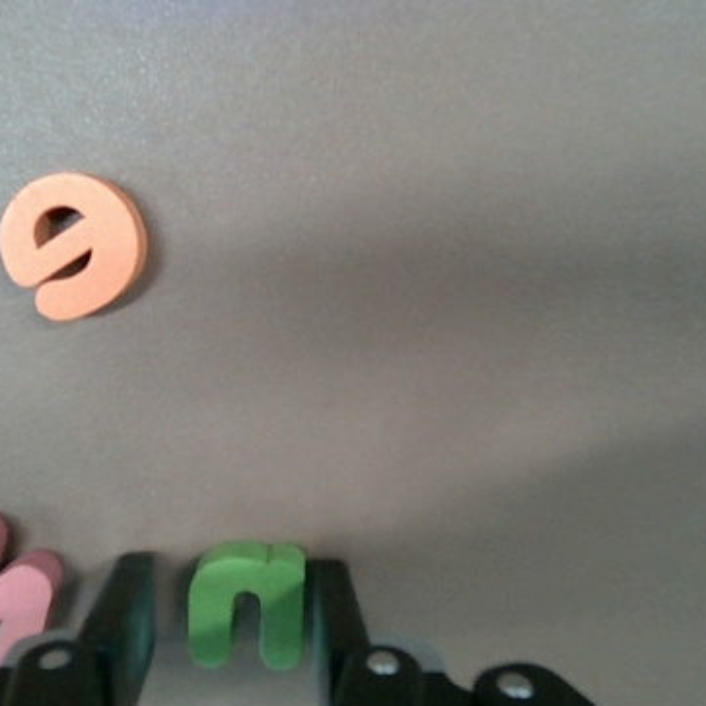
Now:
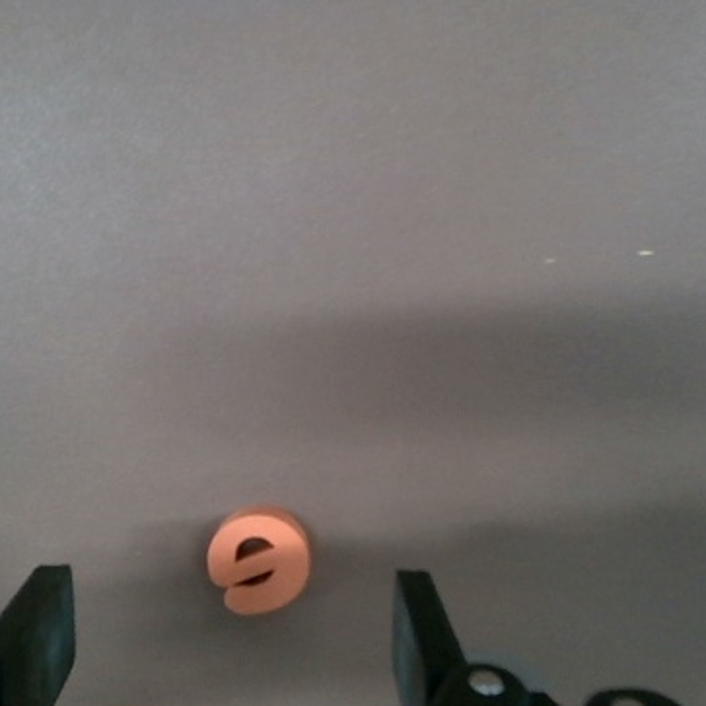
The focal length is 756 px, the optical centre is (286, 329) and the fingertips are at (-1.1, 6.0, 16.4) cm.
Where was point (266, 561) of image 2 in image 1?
[80, 239]
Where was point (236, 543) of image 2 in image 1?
[37, 215]
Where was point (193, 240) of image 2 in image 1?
out of view
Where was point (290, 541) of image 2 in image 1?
[110, 208]
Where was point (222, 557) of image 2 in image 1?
[20, 239]
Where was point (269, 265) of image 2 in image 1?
out of view
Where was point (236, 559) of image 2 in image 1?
[39, 242]
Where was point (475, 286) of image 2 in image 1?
out of view
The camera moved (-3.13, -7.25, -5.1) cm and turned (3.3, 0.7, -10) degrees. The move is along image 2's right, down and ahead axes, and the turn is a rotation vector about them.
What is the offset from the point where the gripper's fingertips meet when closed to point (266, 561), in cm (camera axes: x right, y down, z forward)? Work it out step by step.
Same point in image 1: (80, 239)
Lens distortion: small
With the camera's turn undone = (80, 239) rotated by (-3.3, -0.7, 10) degrees = (86, 247)
Parallax in y = 247 - 561 = -314 px
Pixels from centre = 247 - 329 = -82 px
Depth = (focal length * move down - pixels from centre * move ahead) / parallax = (756 * (-7.25) - (-82) * (-5.1)) / (-314) = (-5481 - 418.2) / (-314) = -5899.2 / (-314) = 18.8 cm
Right of the camera = (x - centre x) * depth / focal length = (266 - 286) * 18.8 / 756 = -0.5 cm
Down from the camera = (y - centre y) * depth / focal length = (561 - 329) * 18.8 / 756 = 5.8 cm
Offset = (right, down, depth) - fingertips = (-0.5, 5.8, 18.8) - (-1.1, 6.0, 16.4) = (0.6, -0.2, 2.4) cm
Is that point where the fingertips would close? no
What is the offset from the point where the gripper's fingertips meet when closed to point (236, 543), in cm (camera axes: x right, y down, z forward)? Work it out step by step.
Same point in image 1: (37, 215)
Lens distortion: small
With the camera's turn undone = (37, 215) rotated by (-3.3, -0.7, 10) degrees = (49, 217)
Parallax in y = 217 - 543 = -326 px
Pixels from centre = 217 - 329 = -112 px
Depth = (focal length * move down - pixels from centre * move ahead) / parallax = (756 * (-7.25) - (-112) * (-5.1)) / (-326) = (-5481 - 571.2) / (-326) = -6052.2 / (-326) = 18.6 cm
Right of the camera = (x - centre x) * depth / focal length = (236 - 286) * 18.6 / 756 = -1.2 cm
Down from the camera = (y - centre y) * depth / focal length = (543 - 329) * 18.6 / 756 = 5.3 cm
Offset = (right, down, depth) - fingertips = (-1.2, 5.3, 18.6) - (-1.1, 6.0, 16.4) = (-0.1, -0.7, 2.2) cm
Is that point where the fingertips would close? no
